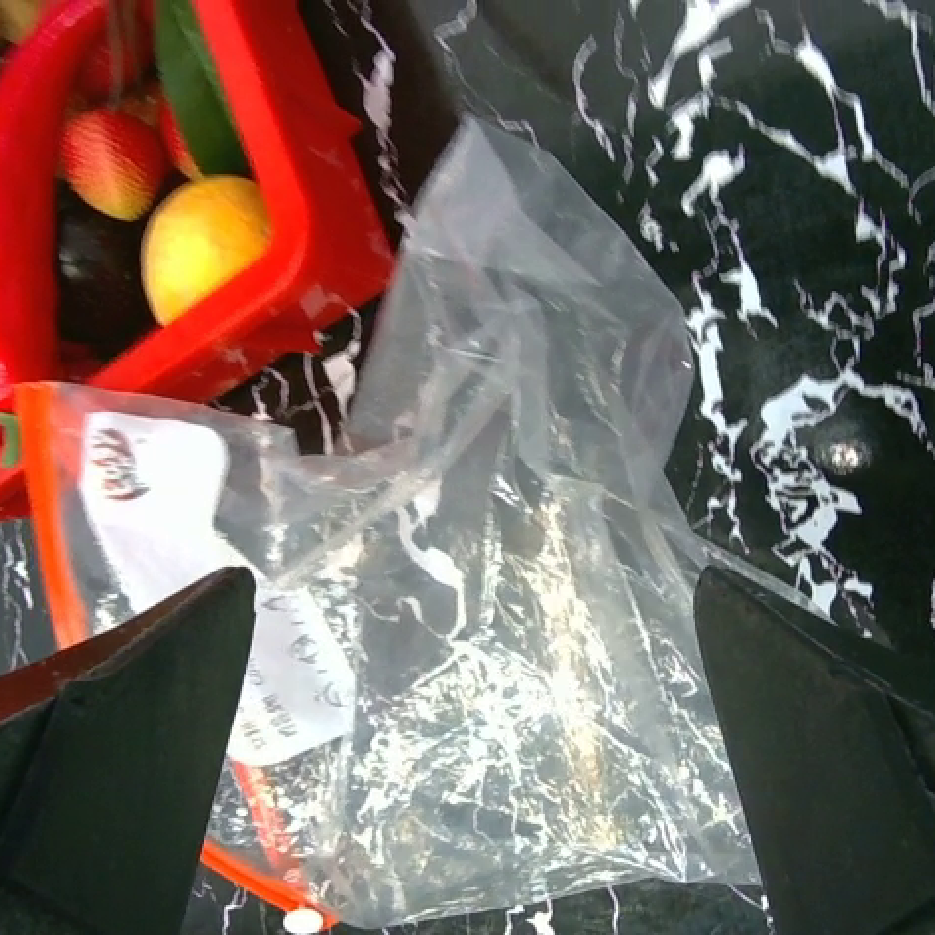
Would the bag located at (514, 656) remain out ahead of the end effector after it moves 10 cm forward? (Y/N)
N

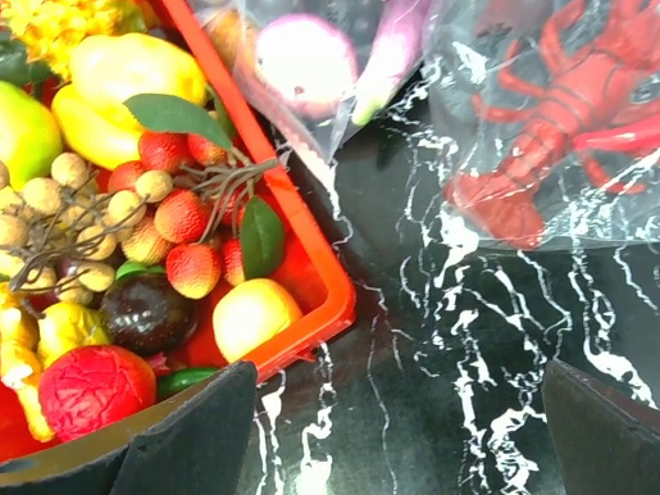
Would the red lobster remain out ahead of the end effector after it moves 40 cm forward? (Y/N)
N

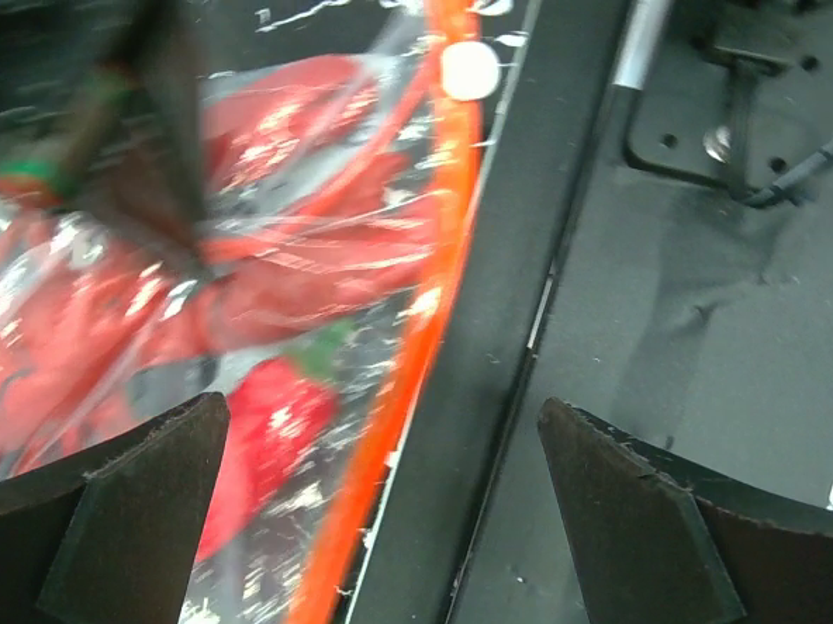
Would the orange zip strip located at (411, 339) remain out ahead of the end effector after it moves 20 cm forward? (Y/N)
N

